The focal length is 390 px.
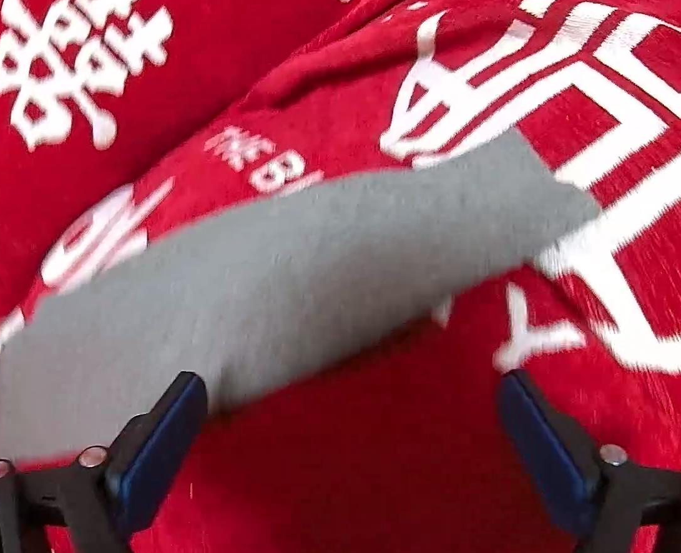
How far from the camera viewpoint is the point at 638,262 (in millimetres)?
119

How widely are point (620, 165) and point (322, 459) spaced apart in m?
0.183

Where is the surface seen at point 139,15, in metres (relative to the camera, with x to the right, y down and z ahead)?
(-0.187, -0.237, 0.257)

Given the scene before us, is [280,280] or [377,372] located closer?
[377,372]

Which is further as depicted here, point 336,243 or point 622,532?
point 336,243

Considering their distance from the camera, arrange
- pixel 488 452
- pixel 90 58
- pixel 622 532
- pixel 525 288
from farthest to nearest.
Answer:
1. pixel 90 58
2. pixel 525 288
3. pixel 488 452
4. pixel 622 532

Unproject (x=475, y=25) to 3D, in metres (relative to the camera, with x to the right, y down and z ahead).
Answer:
(0.094, -0.176, 0.215)

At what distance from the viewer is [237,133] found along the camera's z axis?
1.012ft

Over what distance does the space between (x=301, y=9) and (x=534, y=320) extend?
14.08 inches

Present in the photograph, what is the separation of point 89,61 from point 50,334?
0.788 feet

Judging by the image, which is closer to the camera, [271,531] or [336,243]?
[271,531]

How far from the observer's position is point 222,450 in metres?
0.147

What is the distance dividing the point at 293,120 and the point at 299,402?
0.723 feet

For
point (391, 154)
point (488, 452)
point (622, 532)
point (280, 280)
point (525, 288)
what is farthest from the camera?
point (391, 154)

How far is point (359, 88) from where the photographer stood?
27.0 centimetres

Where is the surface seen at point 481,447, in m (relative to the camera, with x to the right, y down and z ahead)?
(0.047, 0.058, 0.115)

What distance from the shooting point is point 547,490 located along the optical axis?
0.240 ft

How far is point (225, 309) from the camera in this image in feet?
0.606

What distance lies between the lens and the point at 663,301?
10.8 centimetres

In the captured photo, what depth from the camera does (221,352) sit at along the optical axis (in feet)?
0.563

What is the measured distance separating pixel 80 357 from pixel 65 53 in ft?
0.890

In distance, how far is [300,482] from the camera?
13.0 cm

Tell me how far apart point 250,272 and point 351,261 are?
2.11 inches
